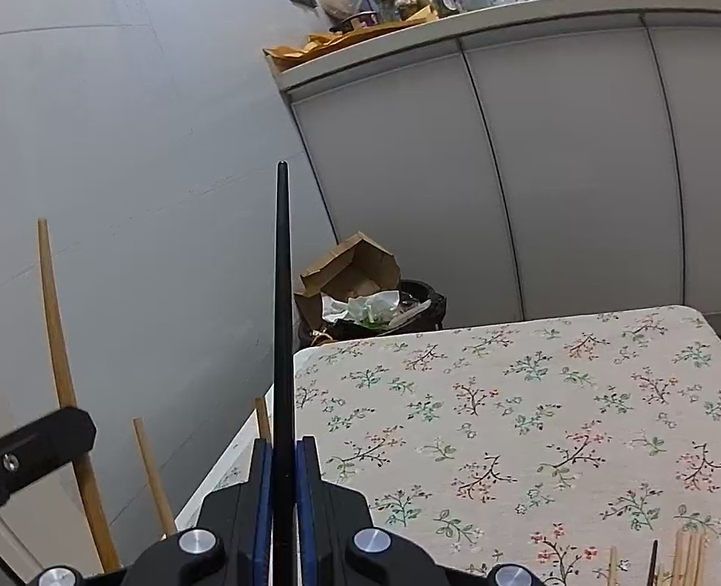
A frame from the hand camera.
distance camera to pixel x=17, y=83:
14.8 in.
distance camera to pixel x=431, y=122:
34.8 in.
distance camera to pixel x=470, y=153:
34.9 in.
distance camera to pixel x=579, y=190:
33.0 in.
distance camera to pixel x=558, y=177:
33.2 in.
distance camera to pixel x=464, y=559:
11.2 in.
